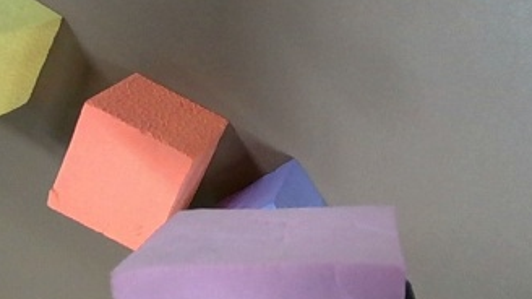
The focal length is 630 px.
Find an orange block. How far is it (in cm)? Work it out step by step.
Pixel: (143, 142)
Edges: (99, 230), (168, 90)
Size in pixels = sqrt((168 - 99)^2 + (230 - 90)^2) = 156 px
Real size: about 8.0 cm
Distance = focal length * real size / size in pixels = 630 * 8.0 / 156 = 32.3 cm
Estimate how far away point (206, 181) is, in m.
0.360
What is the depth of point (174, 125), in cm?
31.5
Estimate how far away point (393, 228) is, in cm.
15.4
